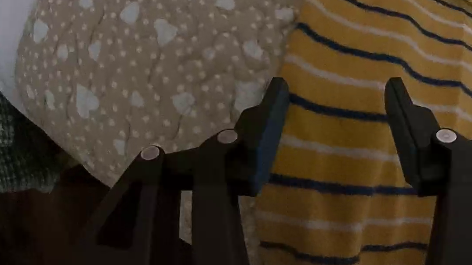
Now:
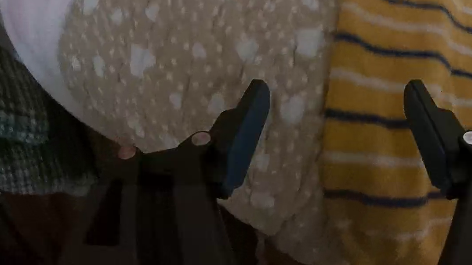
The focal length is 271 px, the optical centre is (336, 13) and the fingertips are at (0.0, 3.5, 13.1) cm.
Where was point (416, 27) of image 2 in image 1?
[368, 79]
